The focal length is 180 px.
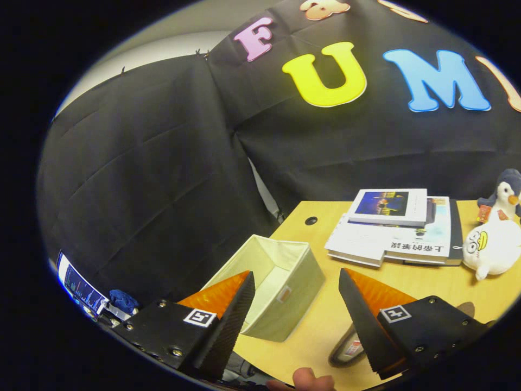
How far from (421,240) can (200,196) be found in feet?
3.33

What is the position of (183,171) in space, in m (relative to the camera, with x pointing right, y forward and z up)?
(-0.432, 0.923, 0.153)

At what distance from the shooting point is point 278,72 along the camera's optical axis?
26.19 inches

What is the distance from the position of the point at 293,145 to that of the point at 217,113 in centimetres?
59.8

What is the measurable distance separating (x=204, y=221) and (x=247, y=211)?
0.31m

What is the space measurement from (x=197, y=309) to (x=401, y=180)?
76.8 cm

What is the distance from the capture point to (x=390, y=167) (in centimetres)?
55.4

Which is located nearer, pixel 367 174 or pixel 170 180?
pixel 367 174

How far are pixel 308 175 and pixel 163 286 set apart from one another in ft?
3.54

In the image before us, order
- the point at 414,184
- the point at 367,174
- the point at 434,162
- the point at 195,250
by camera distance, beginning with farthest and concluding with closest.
the point at 195,250
the point at 367,174
the point at 414,184
the point at 434,162

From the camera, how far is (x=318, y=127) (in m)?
0.70

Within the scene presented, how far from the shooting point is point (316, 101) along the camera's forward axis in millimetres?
630

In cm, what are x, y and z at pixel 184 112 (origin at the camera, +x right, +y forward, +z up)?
(-48.0, 90.0, 56.7)

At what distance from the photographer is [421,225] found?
0.31m

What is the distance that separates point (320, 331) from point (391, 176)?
67.3 cm

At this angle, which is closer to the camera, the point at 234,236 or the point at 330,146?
the point at 330,146

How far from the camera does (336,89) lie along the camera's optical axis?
541mm

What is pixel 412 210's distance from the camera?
35.2 centimetres

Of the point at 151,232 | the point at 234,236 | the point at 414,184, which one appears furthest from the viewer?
the point at 234,236

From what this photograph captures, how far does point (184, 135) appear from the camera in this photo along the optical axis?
91.5 centimetres

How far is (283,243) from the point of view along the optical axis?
0.42 m

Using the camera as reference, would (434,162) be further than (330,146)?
No

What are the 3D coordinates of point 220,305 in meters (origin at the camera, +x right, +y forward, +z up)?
(-0.028, 0.087, -0.074)
